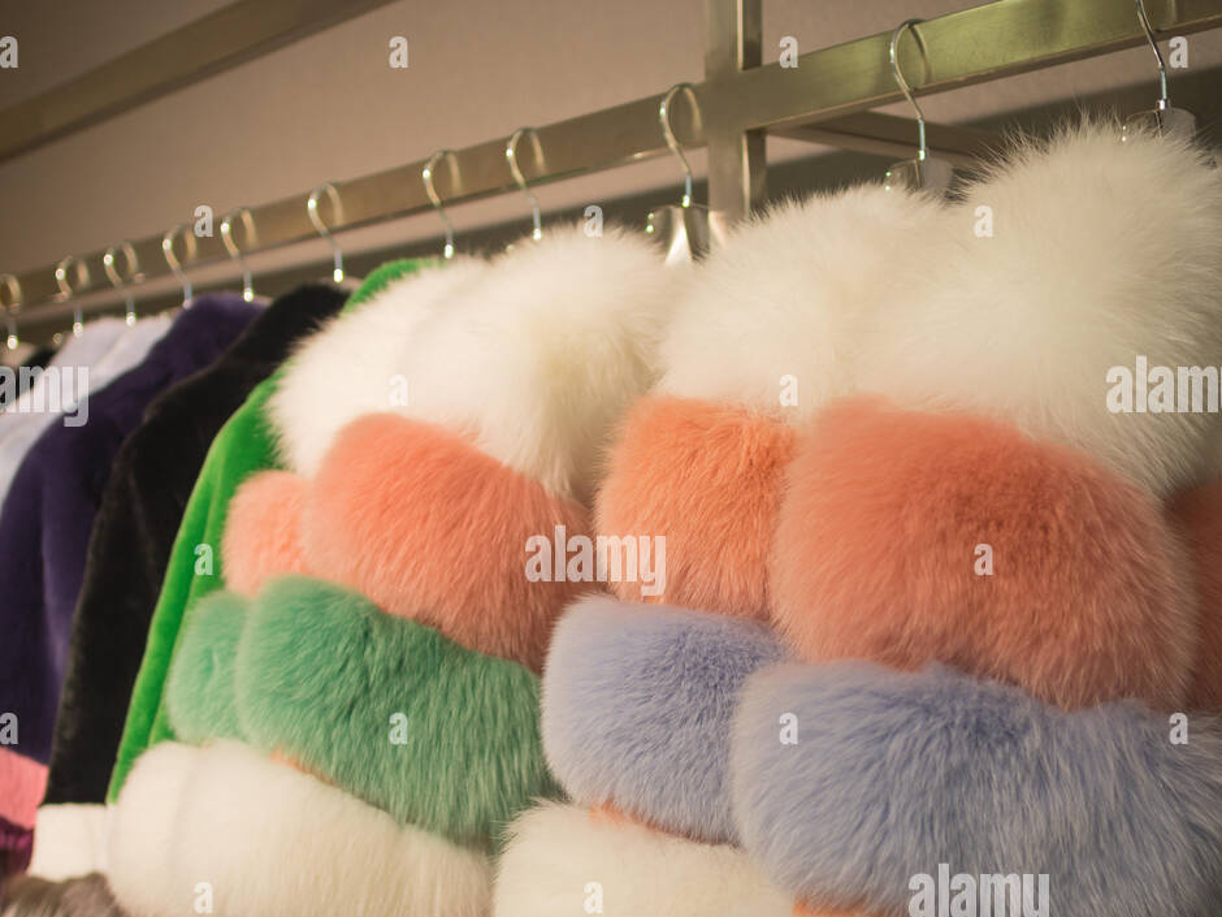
### Grasp planning: width of the orange fur patch at pixel (698, 500), in inches? Leave out the unit.
5.4

### The pink fur section at pixel (931, 535): how long, in inches? Leave out the unit.
9.1

### What depth does the camera see the orange fur patch at pixel (698, 500) at, in inches? Leave out the unit.
44.3

